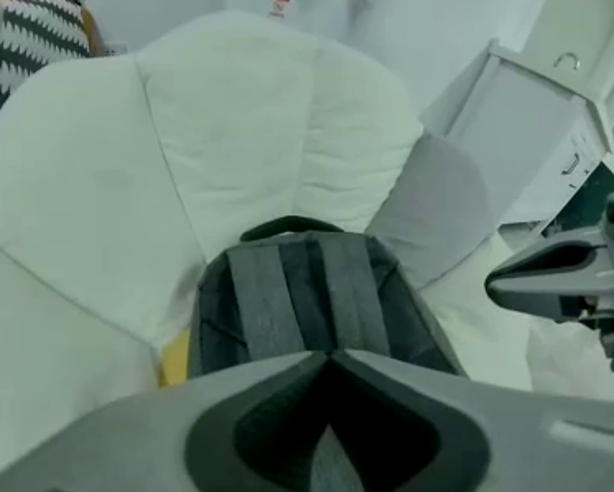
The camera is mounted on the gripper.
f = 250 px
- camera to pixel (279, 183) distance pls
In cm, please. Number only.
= 35.8
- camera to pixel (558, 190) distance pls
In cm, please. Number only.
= 89.9
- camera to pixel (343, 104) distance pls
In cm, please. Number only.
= 33.6
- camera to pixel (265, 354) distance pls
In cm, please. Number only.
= 23.7
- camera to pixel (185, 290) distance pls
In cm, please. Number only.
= 32.2
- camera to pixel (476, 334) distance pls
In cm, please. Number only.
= 36.3
